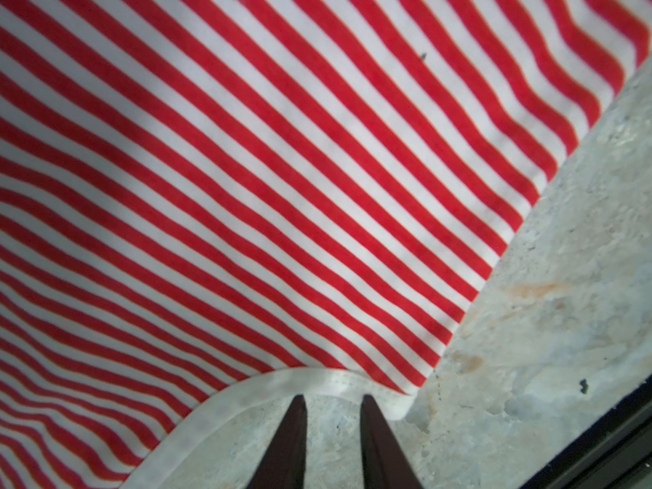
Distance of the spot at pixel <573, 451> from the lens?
6.0 inches

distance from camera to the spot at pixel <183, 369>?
4.6 inches

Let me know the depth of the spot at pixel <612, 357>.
5.1 inches

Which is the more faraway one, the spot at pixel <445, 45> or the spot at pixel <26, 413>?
the spot at pixel <26, 413>

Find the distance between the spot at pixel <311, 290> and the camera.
4.2 inches

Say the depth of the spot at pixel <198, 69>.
3.1 inches

